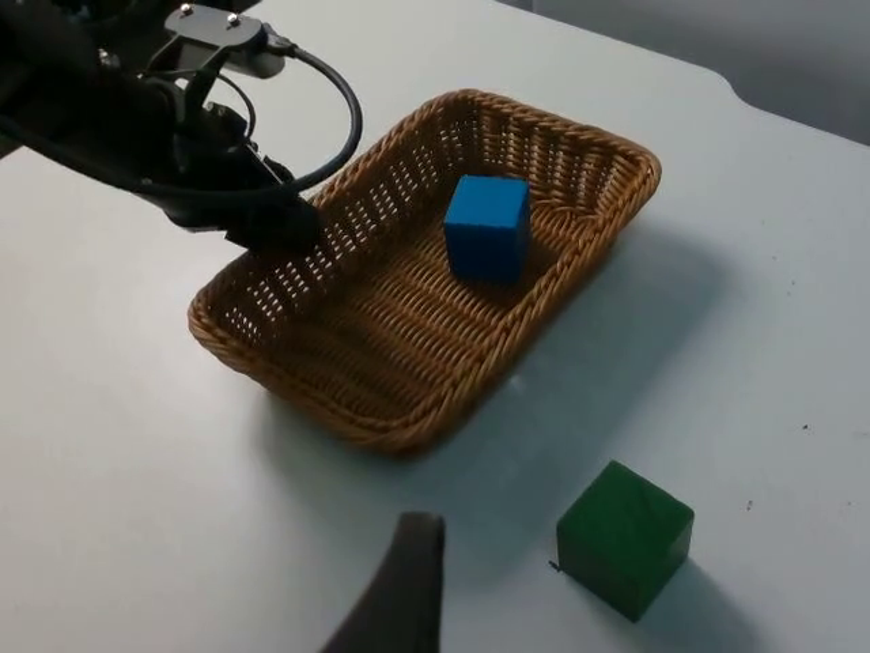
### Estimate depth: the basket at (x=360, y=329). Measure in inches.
About 22.6 in

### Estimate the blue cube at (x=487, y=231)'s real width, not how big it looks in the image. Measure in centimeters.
About 5.8 cm

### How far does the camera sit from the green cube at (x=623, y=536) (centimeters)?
About 40.4 cm

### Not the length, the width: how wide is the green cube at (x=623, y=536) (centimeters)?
About 6.2 cm

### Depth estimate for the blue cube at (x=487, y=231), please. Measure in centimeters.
About 54.5 cm

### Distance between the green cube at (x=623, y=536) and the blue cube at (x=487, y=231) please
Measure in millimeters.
About 227 mm

